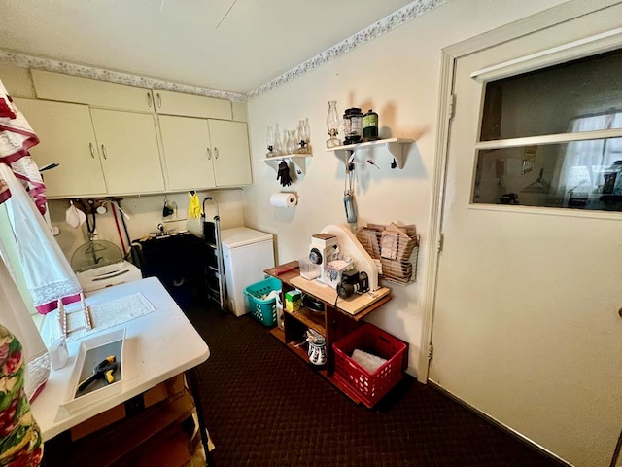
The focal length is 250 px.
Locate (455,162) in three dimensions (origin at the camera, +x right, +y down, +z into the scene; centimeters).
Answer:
(78, -38, 136)

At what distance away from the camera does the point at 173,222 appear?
2.81 metres

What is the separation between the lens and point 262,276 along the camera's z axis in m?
2.77

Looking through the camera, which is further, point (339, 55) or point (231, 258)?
point (231, 258)

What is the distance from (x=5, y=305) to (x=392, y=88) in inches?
76.0

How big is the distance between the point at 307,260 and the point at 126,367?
1.20 metres

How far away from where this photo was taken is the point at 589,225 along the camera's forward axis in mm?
1034

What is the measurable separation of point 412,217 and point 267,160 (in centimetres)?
141

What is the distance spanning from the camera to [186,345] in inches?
40.0

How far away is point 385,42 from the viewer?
150 cm

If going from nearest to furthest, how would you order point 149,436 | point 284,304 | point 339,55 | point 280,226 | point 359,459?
1. point 149,436
2. point 359,459
3. point 339,55
4. point 284,304
5. point 280,226

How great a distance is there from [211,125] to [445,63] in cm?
216

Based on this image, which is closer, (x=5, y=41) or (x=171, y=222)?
(x=5, y=41)

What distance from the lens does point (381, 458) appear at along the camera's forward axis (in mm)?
1312

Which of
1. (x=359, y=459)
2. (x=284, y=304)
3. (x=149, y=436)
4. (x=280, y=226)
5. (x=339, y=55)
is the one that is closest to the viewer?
(x=149, y=436)

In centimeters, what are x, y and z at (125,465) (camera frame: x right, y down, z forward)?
(-77, 97, 105)

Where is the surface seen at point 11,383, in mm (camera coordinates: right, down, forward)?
(-605, 303, 507)

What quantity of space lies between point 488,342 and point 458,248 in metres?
0.54

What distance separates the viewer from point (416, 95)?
1432 millimetres

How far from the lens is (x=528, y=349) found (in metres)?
1.27

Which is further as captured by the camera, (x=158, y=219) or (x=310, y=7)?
(x=158, y=219)

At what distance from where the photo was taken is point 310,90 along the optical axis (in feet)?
6.62

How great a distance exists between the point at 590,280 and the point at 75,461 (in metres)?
2.13
